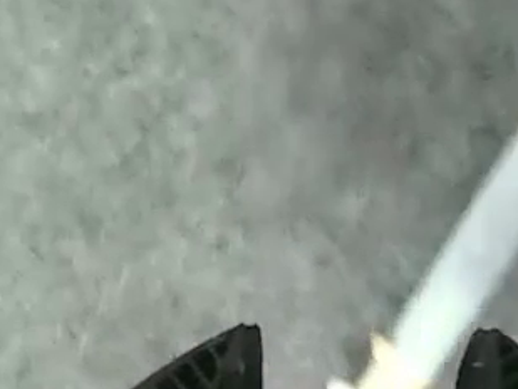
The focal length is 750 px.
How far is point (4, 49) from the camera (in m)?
0.183
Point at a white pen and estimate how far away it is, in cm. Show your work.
Position in the image: (478, 247)
Edges: (376, 341), (433, 379)
Apparent size = √((433 - 376)² + (379 - 341)²) = 69 px
Actual size ≈ 1.4 cm
Distance from the camera = focal length × actual size / apparent size = 750 × 1.4 / 69 = 15.2 cm
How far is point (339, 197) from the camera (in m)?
0.164
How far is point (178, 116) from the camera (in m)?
0.173
